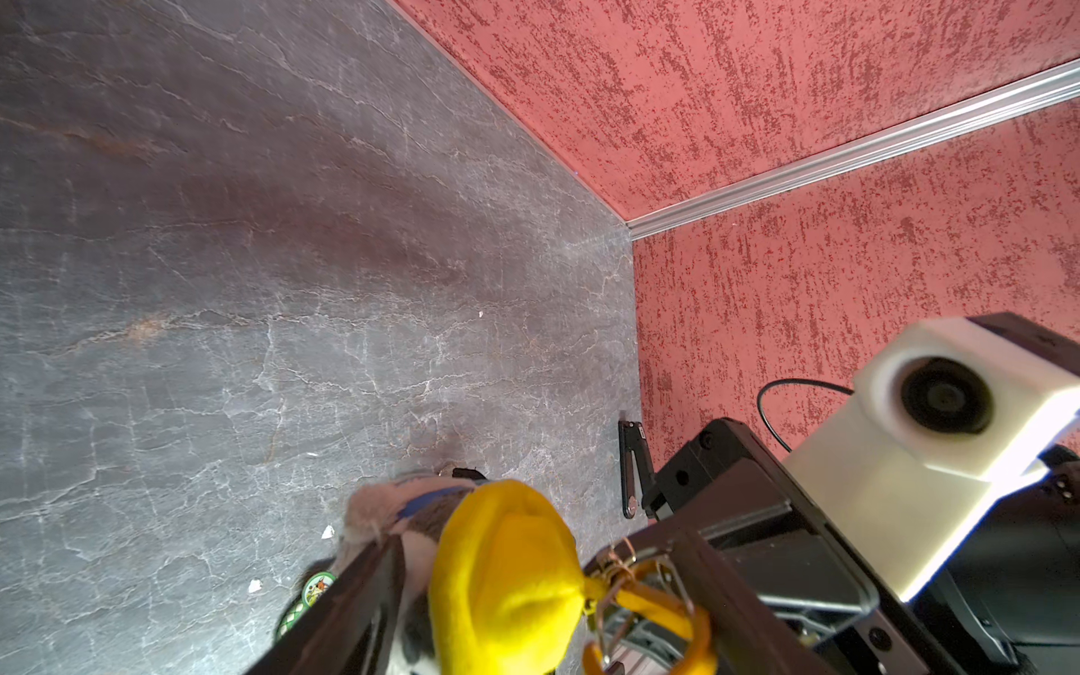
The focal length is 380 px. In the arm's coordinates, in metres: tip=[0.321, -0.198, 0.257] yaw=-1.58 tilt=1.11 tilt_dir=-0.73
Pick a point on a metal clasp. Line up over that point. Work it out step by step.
Metal clasp: at (613, 564)
Going straight down, the gripper lands at: (524, 546)
Error right in the image ≈ 0.021 m
Error up in the image ≈ -0.006 m
Image right, in the arm's axes = (cos(yaw), sin(yaw)) = (cos(-1.58), sin(-1.58)) = (-0.009, -1.000)
Image up, in the arm's axes = (-sin(yaw), cos(yaw)) = (1.000, -0.009)
Move = error right * image right + error up * image up = 0.021 * (-0.009, -1.000) + (-0.006) * (1.000, -0.009) = (-0.006, -0.021) m
New position = tip + move = (0.321, -0.198) + (-0.006, -0.021) = (0.315, -0.219) m
Distance to move = sqrt((-0.006)^2 + (-0.021)^2) = 0.022 m
Lined up already (within 0.02 m)? 0.022 >= 0.02, so no
